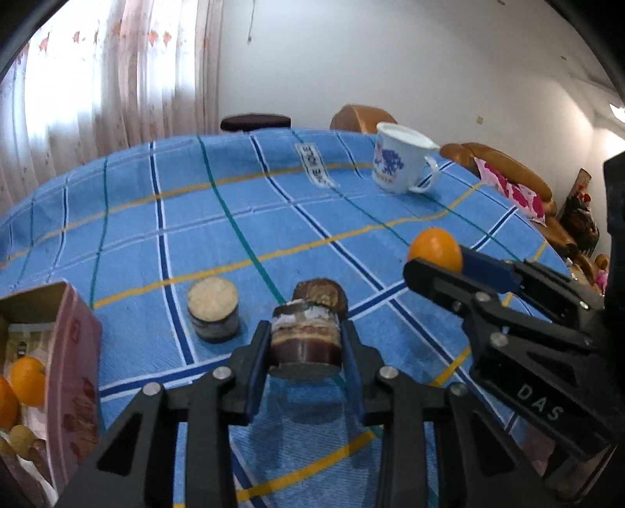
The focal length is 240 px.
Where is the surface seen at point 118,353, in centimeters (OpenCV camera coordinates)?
(-12.9, 6.0, 11.9)

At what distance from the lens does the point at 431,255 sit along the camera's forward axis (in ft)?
0.385

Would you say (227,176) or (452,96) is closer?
(227,176)

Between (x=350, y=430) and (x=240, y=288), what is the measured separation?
0.125 meters

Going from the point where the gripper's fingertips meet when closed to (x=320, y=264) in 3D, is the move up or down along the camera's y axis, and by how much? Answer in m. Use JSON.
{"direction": "up", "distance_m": 0.037}

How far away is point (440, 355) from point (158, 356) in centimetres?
19.4

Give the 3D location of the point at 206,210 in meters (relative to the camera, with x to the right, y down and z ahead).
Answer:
(-0.112, -0.064, 0.248)

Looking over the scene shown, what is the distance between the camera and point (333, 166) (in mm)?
359

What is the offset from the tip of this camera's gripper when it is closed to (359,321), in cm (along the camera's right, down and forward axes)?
(3.9, 0.4, 3.6)

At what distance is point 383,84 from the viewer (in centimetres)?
174.1

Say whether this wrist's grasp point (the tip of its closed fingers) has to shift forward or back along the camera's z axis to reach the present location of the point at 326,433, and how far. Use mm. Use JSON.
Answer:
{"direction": "back", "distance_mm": 23}

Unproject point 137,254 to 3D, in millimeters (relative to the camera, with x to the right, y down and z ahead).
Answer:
(-161, -12, 187)

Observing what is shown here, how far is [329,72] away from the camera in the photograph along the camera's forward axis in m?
1.701

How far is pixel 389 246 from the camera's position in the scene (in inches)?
9.11

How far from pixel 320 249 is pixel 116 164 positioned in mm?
309

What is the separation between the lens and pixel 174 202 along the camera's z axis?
255 mm

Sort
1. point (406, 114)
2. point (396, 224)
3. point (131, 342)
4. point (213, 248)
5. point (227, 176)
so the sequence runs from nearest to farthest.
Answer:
point (131, 342)
point (213, 248)
point (396, 224)
point (227, 176)
point (406, 114)

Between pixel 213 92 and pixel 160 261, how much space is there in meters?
2.287

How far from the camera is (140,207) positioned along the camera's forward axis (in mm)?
242

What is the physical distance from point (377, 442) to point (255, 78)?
101.57 inches

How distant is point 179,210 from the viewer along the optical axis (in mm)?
244

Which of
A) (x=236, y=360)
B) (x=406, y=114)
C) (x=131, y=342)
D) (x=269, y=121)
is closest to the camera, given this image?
(x=236, y=360)

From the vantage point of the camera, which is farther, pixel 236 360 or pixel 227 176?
pixel 227 176

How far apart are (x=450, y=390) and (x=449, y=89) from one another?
288.3 cm

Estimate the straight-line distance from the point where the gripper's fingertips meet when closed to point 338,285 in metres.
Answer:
0.046

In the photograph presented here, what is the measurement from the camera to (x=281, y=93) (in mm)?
1867

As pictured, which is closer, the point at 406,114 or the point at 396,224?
the point at 396,224
